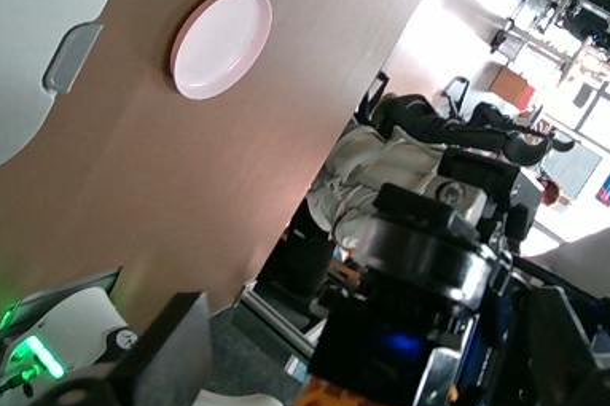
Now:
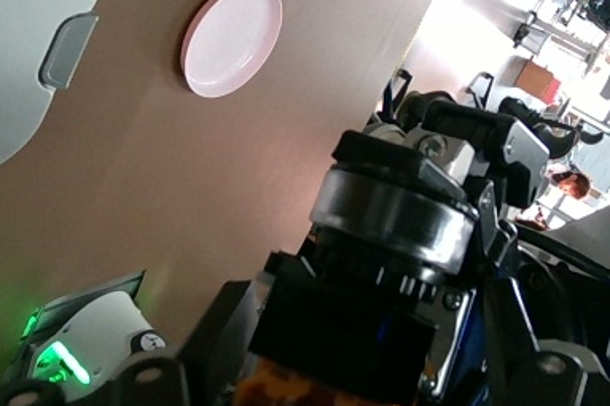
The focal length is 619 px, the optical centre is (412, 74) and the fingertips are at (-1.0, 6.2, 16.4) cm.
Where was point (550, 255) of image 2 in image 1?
[534, 278]
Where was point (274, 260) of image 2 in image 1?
[326, 295]
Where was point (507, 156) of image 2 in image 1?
[512, 200]
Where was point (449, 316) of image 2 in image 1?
[458, 339]
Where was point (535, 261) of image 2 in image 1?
[525, 286]
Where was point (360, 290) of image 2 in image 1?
[399, 323]
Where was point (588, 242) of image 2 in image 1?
[571, 269]
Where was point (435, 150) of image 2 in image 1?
[453, 196]
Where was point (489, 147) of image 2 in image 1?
[498, 191]
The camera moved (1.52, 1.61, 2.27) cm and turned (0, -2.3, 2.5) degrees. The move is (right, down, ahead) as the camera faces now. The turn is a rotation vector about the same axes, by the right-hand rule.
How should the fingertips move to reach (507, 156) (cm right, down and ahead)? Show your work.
Same point in image 1: (512, 200)
Lens distortion: small
Without the rotation = (512, 200) rotated by (0, 2.3, -2.5) degrees = (543, 196)
Parallax in y = 196 − 156 = 40 px
Pixels from centre = 196 − 74 = 122 px
Depth = (focal length × move down − pixels from centre × move ahead) ÷ parallax = (619 × 1.61 − 122 × 2.27) ÷ 40 = (996.59 − 276.94) ÷ 40 = 719.65 ÷ 40 = 18.0 cm
Right of the camera = (x − centre x) × depth ÷ focal length = (507 − 412) × 18.0 ÷ 619 = 2.8 cm
Down from the camera = (y − centre y) × depth ÷ focal length = (156 − 74) × 18.0 ÷ 619 = 2.4 cm
From the fingertips = (right, down, depth) − fingertips = (2.8, 2.4, 18.0) − (-1.0, 6.2, 16.4) = (3.8, -3.8, 1.6) cm
Between the fingers? no
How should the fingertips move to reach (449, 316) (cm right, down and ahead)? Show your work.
Same point in image 1: (458, 339)
Lens distortion: small
Without the rotation = (458, 339) rotated by (0, 2.3, -2.5) degrees = (495, 337)
Parallax in x = 495 − 449 = 46 px
Pixels from centre = 495 − 412 = 83 px
Depth = (focal length × move right − pixels from centre × move ahead) ÷ parallax = (619 × 1.52 − 83 × 2.27) ÷ 46 = (940.88 − 188.41) ÷ 46 = 752.47 ÷ 46 = 16.4 cm
Right of the camera = (x − centre x) × depth ÷ focal length = (449 − 412) × 16.4 ÷ 619 = 1.0 cm
Down from the camera = (y − centre y) × depth ÷ focal length = (316 − 74) × 16.4 ÷ 619 = 6.4 cm
From the fingertips = (right, down, depth) − fingertips = (1.0, 6.4, 16.4) − (-1.0, 6.2, 16.4) = (2.0, 0.2, 0.0) cm
Between the fingers? maybe
